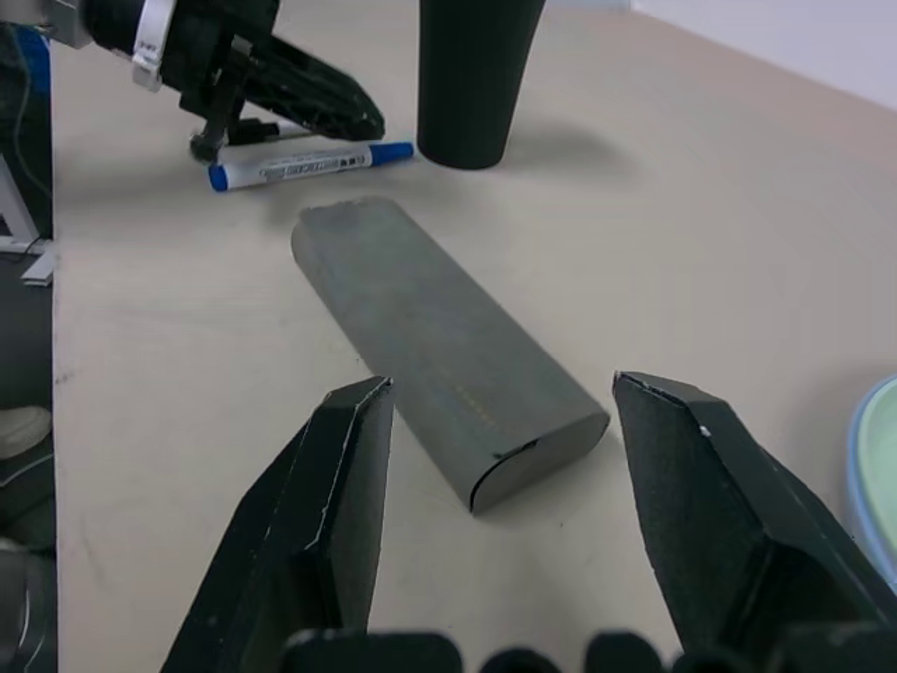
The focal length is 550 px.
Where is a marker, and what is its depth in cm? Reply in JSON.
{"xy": [226, 175], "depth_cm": 30.4}
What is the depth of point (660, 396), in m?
0.085
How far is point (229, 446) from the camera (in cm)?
19.1
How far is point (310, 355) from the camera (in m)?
0.228
